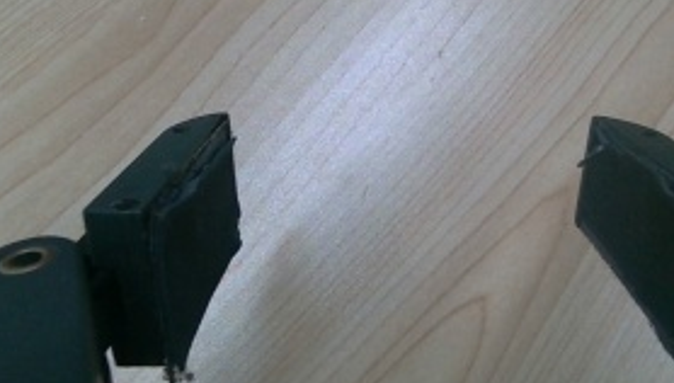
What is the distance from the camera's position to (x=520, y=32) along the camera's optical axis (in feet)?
0.52

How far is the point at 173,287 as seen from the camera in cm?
7.9

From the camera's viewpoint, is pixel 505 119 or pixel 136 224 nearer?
pixel 136 224

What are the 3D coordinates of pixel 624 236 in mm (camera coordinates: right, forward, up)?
(51, 91, -8)

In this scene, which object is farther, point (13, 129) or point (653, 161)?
point (13, 129)

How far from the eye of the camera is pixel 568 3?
0.16m

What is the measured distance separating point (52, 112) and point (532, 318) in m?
0.14

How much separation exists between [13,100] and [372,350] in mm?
123

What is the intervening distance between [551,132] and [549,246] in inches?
1.34

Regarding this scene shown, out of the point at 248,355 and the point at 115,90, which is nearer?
the point at 248,355

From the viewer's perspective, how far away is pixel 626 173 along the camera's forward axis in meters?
0.09

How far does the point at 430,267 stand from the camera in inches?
5.52

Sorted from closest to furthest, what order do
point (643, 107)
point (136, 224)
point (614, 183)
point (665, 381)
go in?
point (136, 224) < point (614, 183) < point (665, 381) < point (643, 107)

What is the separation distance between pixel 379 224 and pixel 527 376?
5.4 centimetres

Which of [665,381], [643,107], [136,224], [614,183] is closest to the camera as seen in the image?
[136,224]

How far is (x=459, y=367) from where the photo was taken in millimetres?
133

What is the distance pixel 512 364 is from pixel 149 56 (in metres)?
0.13

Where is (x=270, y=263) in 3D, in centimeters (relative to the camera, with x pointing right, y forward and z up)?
(-1.7, 14.2, -1.9)

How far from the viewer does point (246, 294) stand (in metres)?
0.14

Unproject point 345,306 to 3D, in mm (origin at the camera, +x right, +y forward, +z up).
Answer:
(3, 138, -30)

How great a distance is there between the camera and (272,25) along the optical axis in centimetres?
16.1

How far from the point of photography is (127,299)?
0.249 ft

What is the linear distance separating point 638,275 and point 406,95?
86mm
